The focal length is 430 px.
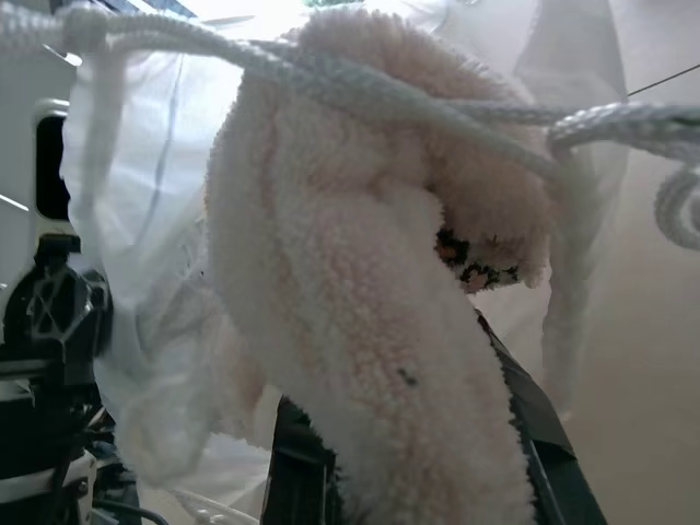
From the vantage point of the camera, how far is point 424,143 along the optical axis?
6.7 centimetres

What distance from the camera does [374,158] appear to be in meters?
0.061

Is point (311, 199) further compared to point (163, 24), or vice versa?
point (163, 24)

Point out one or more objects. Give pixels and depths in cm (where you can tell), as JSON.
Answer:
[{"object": "cord", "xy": [327, 82]}, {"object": "towel", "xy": [360, 327], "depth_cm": 5.3}]

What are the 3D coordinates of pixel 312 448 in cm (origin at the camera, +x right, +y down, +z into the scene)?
(-0.5, 2.6, 6.0)

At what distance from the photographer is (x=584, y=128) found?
6.2cm

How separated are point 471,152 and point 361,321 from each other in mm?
34

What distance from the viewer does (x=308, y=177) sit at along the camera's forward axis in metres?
0.057

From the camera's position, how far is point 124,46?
0.289 ft

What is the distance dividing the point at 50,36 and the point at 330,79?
0.064 m

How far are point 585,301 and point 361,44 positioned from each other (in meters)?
0.070

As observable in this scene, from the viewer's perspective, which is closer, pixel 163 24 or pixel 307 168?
pixel 307 168

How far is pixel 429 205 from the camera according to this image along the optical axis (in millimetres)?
63

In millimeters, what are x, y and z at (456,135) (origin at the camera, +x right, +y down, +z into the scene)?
(17, -19, 66)

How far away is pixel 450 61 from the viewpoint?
0.221ft

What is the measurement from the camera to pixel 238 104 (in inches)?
2.37

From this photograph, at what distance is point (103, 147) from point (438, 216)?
136 millimetres
